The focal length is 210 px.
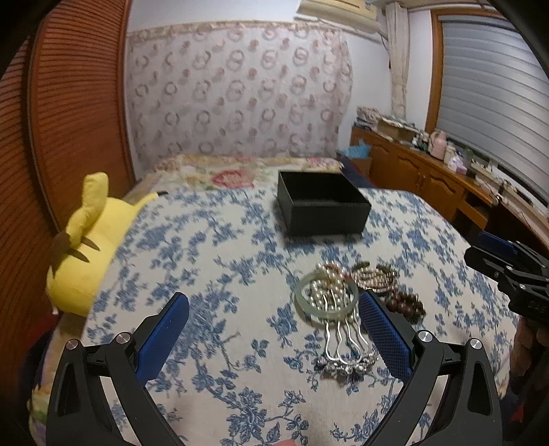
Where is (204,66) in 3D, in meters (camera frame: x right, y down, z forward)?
(-0.663, -1.593, 1.458)

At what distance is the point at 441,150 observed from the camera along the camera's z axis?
3.993ft

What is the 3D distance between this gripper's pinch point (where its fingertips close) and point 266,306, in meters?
0.100

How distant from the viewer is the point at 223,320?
20.1 centimetres

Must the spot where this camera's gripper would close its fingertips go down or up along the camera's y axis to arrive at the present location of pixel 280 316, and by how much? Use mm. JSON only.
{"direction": "down", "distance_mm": 53}

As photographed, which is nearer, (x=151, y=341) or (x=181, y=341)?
(x=151, y=341)

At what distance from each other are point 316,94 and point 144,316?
2.302m

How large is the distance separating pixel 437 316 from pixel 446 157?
167.6cm

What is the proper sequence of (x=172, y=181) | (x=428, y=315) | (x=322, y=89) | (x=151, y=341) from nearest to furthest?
1. (x=151, y=341)
2. (x=428, y=315)
3. (x=172, y=181)
4. (x=322, y=89)

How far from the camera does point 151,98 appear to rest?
1.505 meters

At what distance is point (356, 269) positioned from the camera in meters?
0.263

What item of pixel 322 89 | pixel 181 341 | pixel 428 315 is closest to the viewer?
pixel 181 341

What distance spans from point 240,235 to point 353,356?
0.737ft

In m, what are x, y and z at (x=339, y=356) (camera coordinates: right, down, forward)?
(0.061, 0.114, 0.165)

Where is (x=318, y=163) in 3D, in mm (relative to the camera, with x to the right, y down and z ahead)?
(319, -510, 1452)

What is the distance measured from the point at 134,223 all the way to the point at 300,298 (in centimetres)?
31.4

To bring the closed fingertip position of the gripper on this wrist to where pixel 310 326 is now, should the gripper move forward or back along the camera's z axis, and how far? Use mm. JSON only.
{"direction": "forward", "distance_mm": 71}

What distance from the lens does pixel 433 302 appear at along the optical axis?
0.219m

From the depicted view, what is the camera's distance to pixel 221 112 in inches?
70.13

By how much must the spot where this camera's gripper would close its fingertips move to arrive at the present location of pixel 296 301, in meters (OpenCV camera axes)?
(0.025, 0.041, 0.095)

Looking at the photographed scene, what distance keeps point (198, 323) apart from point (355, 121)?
2544 millimetres

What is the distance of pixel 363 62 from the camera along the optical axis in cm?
160.6

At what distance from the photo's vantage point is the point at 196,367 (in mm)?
156

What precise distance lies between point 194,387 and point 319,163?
1.514m

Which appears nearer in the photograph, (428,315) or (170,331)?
(170,331)

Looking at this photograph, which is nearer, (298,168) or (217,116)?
(298,168)

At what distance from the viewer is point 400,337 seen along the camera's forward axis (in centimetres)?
6.7
